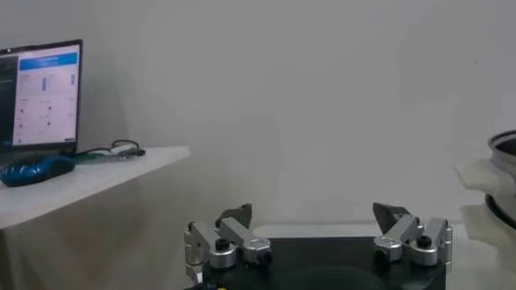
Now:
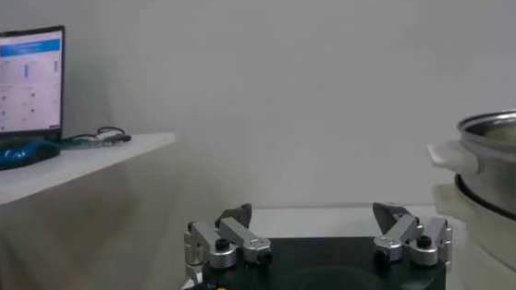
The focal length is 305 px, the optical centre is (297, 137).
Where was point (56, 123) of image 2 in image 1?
[72, 136]
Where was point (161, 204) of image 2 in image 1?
[173, 218]
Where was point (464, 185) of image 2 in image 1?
[498, 207]
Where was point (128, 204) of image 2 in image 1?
[140, 217]
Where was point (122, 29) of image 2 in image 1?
[138, 41]
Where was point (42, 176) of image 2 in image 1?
[56, 195]
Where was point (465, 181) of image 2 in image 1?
[498, 203]
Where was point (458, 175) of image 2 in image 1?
[489, 197]
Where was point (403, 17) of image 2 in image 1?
[423, 28]
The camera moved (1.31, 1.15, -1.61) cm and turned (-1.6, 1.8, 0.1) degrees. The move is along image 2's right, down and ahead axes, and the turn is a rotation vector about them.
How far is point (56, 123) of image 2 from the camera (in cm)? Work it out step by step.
In image 1: (72, 136)
Lens distortion: small
With the camera's turn undone = (72, 136) rotated by (1.6, -1.8, -0.1) degrees = (57, 128)
Shift in y = 128 - 123 = 5 px, too small to triangulate
Estimated depth ≈ 64.4 cm
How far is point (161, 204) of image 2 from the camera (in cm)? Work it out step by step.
In image 1: (173, 218)
Lens distortion: small
With the camera's turn undone = (173, 218) rotated by (1.6, -1.8, -0.1) degrees = (163, 210)
Shift in y = 210 - 204 = 6 px, too small to triangulate
Estimated depth ≈ 79.1 cm
